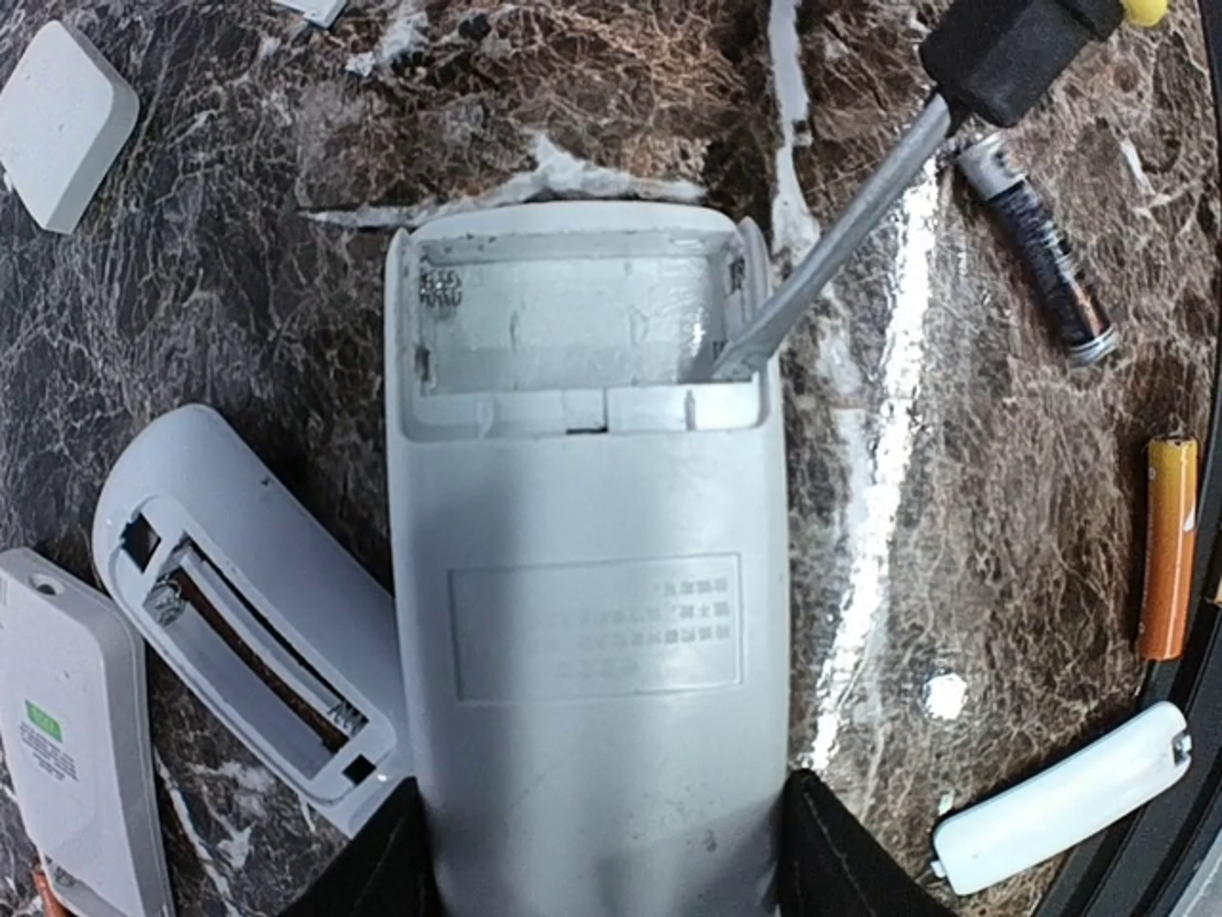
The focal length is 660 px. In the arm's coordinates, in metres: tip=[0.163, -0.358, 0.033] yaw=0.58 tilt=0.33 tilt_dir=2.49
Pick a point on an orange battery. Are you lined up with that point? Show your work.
Orange battery: at (1165, 476)
Spot straight below the gripper: (610, 808)
Offset right in the picture ≈ 0.100 m
Offset up in the picture ≈ 0.049 m
Picture right, in the arm's axes = (cos(yaw), sin(yaw)) = (cos(0.58), sin(0.58)) = (0.836, 0.548)
Picture up, in the arm's axes = (-sin(yaw), cos(yaw)) = (-0.548, 0.836)
Move = offset right × picture right + offset up × picture up = 0.100 × (0.836, 0.548) + 0.049 × (-0.548, 0.836) = (0.057, 0.096) m
Target = tip + move = (0.163, -0.358) + (0.057, 0.096) = (0.220, -0.262) m
Length of the move = √(0.057² + 0.096²) = 0.112 m
Lined up (within 0.02 m)? 0.112 ≥ 0.02, so no
